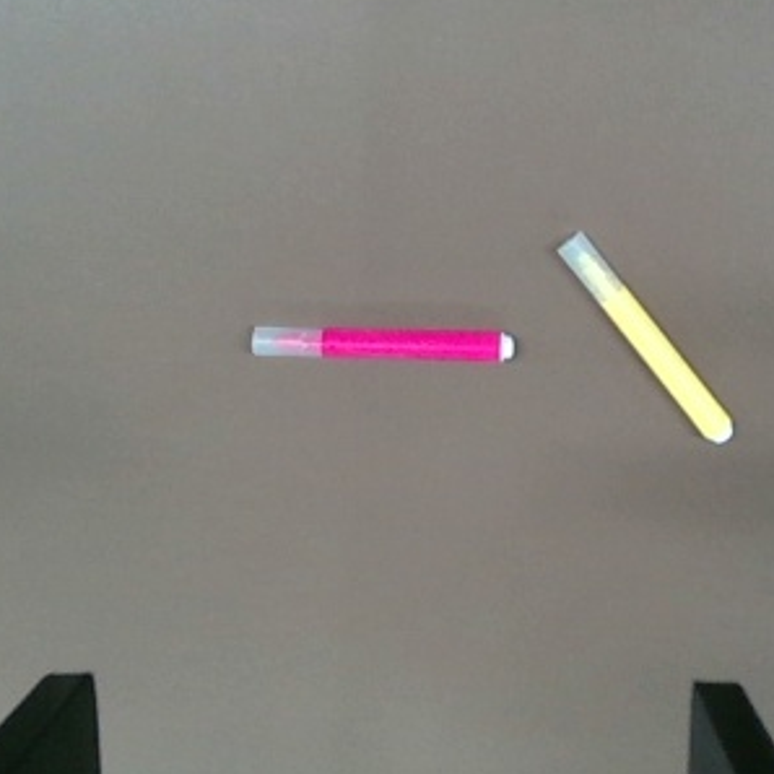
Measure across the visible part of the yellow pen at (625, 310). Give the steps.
Actual span ≈ 13.4 cm
Edge pixels: (568, 239), (728, 440)
Apparent span = √((728 − 568)² + (440 − 239)²) = 257 px
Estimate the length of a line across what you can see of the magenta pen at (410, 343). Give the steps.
Actual span ≈ 13.6 cm
Edge pixels: (253, 340), (515, 346)
Apparent span = √((515 − 253)² + (346 − 340)²) = 262 px
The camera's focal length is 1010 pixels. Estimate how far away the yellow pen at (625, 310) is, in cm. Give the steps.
Distance from the camera = focal length × actual span / apparent span = 1010 × 13.4 / 257 = 52.7 cm
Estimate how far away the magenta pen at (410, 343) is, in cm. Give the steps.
Distance from the camera = focal length × actual span / apparent span = 1010 × 13.6 / 262 = 52.4 cm
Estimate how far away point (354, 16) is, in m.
0.479
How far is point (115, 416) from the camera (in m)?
0.537
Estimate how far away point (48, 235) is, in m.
0.513
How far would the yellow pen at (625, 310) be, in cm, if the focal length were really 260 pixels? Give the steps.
Distance from the camera = focal length × actual span / apparent span = 260 × 13.4 / 257 = 13.6 cm
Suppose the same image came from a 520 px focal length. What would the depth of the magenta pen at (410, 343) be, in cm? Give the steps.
Distance from the camera = focal length × actual span / apparent span = 520 × 13.6 / 262 = 27.0 cm
